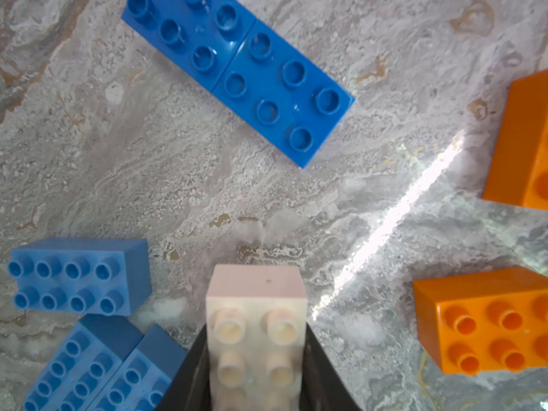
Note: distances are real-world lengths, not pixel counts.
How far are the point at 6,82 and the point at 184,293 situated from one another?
14.6 cm

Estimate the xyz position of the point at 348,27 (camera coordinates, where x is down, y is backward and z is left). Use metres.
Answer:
(-0.073, -0.104, -0.033)

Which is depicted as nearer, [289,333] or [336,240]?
[289,333]

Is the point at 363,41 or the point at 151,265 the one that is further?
the point at 151,265

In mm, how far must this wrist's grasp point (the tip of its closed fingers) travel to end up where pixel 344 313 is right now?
53

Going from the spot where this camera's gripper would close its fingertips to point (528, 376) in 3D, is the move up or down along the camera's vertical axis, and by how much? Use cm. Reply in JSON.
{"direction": "down", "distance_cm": 3.0}

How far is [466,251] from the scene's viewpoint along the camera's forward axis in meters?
0.12

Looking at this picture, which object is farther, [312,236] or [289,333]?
[312,236]

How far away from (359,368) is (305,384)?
0.229 feet

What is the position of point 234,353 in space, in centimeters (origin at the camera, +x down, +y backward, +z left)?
(4.4, -7.3, 1.3)

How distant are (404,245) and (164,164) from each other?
127 mm

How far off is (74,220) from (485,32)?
0.22 metres

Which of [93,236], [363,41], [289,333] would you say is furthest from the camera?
[93,236]

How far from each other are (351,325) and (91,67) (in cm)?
18.4

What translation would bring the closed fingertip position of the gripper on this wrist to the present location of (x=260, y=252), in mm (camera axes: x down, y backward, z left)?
(-26, -26, 0)

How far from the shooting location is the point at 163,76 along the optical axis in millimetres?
110

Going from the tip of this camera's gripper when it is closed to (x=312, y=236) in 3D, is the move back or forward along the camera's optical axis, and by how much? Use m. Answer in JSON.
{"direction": "forward", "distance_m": 0.024}

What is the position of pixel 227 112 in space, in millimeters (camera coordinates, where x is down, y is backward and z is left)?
(-43, -111, 23)

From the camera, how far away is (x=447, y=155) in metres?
0.11

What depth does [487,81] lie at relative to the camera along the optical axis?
0.345ft

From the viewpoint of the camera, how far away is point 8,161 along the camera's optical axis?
4.73 inches

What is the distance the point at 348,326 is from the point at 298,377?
5.8 cm

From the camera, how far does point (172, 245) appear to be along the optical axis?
12.3 cm

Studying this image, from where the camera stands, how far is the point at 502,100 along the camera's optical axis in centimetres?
10.6

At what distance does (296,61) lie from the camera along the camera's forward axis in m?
0.09

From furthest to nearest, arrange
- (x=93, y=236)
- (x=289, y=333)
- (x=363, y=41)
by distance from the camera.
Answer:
(x=93, y=236) > (x=363, y=41) > (x=289, y=333)

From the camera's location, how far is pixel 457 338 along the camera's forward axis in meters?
0.10
